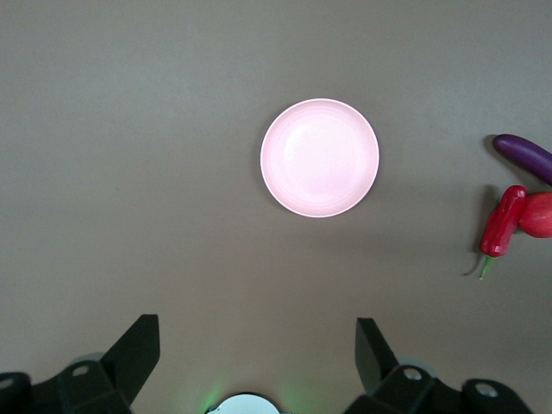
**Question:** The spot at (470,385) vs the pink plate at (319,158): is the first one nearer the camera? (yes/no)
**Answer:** Yes.

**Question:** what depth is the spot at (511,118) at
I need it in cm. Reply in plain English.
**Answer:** The photo places the spot at (511,118) at a depth of 56.4 centimetres.

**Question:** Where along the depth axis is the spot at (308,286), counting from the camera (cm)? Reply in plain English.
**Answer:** The depth at the spot at (308,286) is 63.9 centimetres.

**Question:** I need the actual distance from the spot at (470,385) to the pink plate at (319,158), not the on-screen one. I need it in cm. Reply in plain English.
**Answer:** The actual distance between the spot at (470,385) and the pink plate at (319,158) is close to 50.2 centimetres.

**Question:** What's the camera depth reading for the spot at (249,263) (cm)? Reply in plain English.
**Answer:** The camera is separated from the spot at (249,263) by 63.1 centimetres.

